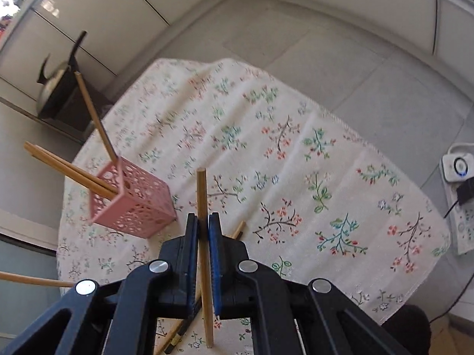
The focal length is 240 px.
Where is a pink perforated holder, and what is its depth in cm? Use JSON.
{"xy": [142, 208], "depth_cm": 28.9}
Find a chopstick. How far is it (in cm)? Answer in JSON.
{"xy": [96, 124], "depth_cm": 25.4}
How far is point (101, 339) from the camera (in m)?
0.055
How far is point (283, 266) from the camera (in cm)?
22.2
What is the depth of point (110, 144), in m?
0.277
